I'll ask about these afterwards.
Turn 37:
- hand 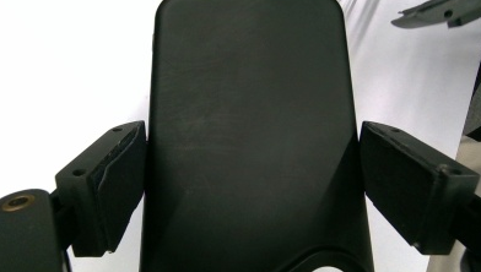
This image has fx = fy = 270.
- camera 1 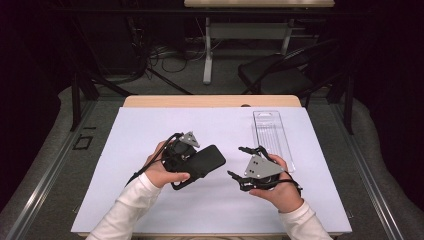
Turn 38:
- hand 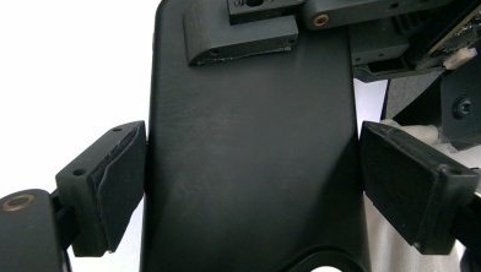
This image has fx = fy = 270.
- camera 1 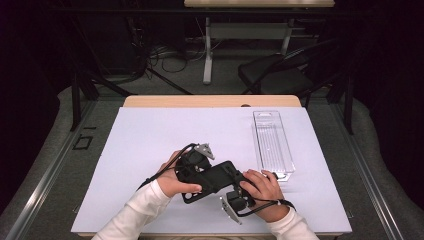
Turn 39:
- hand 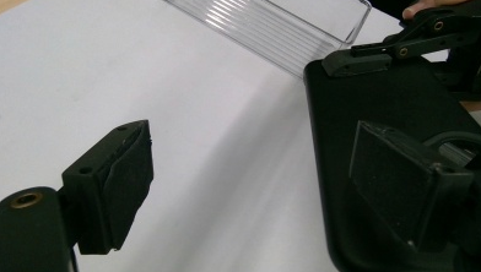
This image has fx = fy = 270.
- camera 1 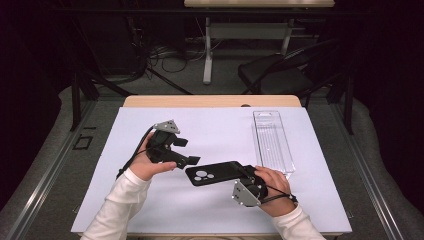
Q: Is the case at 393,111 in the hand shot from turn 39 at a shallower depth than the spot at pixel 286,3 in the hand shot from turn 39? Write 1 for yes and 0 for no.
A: 1
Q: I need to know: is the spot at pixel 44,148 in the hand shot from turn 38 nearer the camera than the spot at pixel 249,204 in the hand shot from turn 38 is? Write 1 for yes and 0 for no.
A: 0
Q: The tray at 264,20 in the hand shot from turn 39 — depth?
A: 378 millimetres, roughly.
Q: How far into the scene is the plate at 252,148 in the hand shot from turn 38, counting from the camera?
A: Maybe 86 millimetres.
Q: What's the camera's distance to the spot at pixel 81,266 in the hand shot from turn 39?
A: Close to 197 millimetres.
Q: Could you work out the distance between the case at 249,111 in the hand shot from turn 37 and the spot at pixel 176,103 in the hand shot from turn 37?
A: Roughly 25 millimetres.
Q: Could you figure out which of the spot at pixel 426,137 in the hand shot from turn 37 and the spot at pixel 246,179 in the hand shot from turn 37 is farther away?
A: The spot at pixel 426,137 in the hand shot from turn 37 sits farther back.
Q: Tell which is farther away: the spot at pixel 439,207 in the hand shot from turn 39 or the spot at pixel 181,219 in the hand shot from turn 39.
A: The more distant is the spot at pixel 181,219 in the hand shot from turn 39.
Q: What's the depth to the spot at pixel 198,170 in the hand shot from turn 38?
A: I'd estimate 84 millimetres.
